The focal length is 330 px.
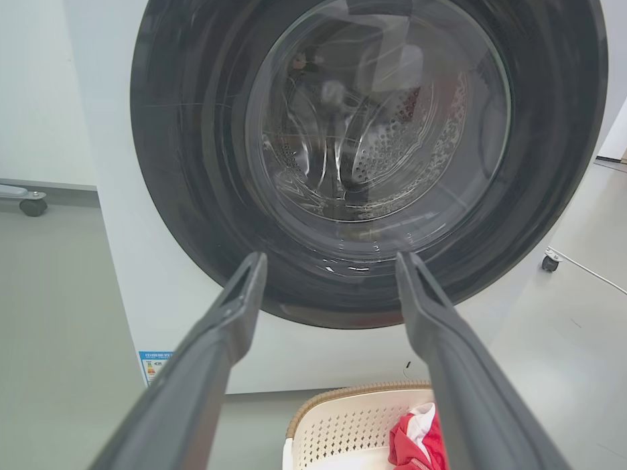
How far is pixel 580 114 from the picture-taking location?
333 mm

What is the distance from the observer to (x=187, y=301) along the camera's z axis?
447 mm

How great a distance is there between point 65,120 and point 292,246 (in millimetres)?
1054

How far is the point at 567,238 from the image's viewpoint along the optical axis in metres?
1.541

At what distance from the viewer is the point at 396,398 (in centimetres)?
49.0

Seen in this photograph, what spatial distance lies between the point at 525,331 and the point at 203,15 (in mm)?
1072

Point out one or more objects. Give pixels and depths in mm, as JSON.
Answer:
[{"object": "basket", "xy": [341, 424], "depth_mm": 489}]

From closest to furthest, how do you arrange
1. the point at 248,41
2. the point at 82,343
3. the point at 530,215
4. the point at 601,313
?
the point at 248,41 → the point at 530,215 → the point at 82,343 → the point at 601,313

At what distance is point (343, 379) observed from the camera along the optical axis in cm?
57.3

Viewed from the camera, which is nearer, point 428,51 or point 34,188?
point 428,51

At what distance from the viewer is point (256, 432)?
54.2 cm

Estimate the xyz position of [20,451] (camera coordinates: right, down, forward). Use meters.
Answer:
(-0.448, 0.330, 0.470)

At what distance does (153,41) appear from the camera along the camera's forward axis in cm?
28.1

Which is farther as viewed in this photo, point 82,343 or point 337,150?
point 82,343

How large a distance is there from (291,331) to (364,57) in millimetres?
372

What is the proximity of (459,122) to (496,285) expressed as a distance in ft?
0.849

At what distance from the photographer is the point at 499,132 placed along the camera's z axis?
14.55 inches

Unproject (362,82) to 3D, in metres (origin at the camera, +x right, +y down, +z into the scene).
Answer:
(0.053, -0.163, 0.353)
